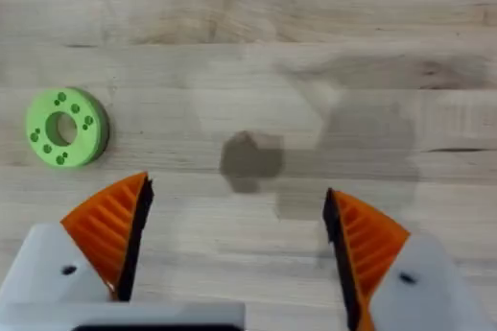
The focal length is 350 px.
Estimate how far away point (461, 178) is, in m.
0.355
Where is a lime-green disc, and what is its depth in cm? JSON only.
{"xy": [59, 102], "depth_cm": 37.8}
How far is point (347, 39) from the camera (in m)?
0.346
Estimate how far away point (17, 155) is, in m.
0.416
